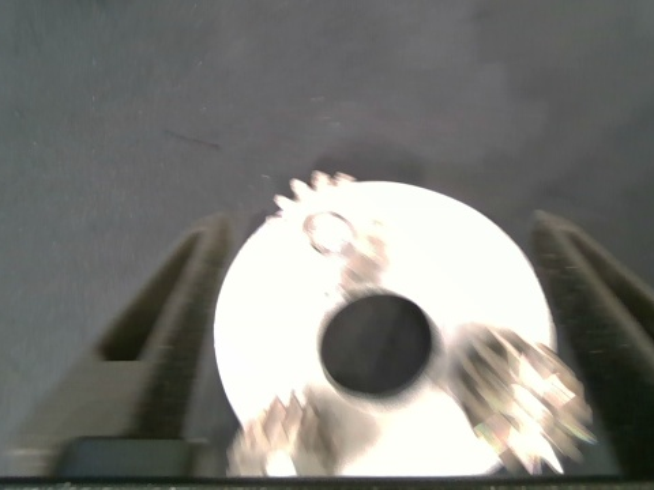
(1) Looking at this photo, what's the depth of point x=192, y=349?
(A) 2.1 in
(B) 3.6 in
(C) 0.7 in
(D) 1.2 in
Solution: (B)
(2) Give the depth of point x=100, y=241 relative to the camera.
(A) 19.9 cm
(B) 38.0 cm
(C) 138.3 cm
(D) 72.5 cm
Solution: (A)
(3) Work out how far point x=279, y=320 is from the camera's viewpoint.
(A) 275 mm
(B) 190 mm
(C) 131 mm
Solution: (B)
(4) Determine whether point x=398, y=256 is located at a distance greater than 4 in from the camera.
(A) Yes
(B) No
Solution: (A)
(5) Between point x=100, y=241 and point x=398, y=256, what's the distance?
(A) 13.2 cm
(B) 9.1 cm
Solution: (A)
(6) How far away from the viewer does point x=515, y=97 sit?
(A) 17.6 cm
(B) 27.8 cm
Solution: (A)
